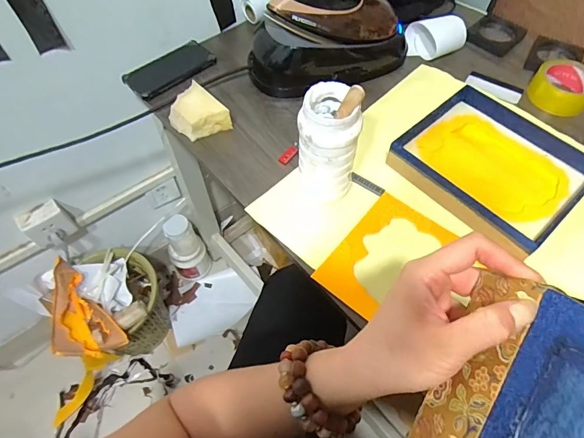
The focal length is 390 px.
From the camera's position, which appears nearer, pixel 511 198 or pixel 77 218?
pixel 511 198

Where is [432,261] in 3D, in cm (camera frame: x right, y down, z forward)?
(9.2, 2.8, 25.3)

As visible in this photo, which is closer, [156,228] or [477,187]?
[477,187]

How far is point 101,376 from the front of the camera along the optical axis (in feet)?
3.63

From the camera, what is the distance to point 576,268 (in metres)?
0.54

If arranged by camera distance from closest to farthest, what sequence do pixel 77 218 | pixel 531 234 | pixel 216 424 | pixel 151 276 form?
pixel 216 424
pixel 531 234
pixel 77 218
pixel 151 276

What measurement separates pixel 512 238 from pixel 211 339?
0.93m

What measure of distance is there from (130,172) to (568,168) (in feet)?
2.88

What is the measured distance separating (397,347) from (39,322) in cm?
120.1

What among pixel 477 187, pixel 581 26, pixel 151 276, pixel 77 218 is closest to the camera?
pixel 477 187

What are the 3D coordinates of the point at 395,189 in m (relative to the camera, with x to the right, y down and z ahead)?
(0.158, -0.045, 0.590)

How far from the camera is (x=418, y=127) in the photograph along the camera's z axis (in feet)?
2.03

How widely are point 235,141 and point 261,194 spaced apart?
0.11 m

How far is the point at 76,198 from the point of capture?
0.92 meters

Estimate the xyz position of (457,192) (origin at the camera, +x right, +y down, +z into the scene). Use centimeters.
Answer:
(23.2, -3.7, 54.5)

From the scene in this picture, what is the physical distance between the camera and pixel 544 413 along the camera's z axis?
23.5 centimetres

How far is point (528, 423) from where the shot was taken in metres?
0.23

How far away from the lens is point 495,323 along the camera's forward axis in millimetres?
213

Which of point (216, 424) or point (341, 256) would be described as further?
point (341, 256)

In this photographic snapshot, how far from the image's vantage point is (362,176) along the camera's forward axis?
0.60 m

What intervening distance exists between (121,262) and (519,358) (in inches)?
39.25

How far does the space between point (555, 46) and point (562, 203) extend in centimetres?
37.4

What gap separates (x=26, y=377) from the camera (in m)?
1.13
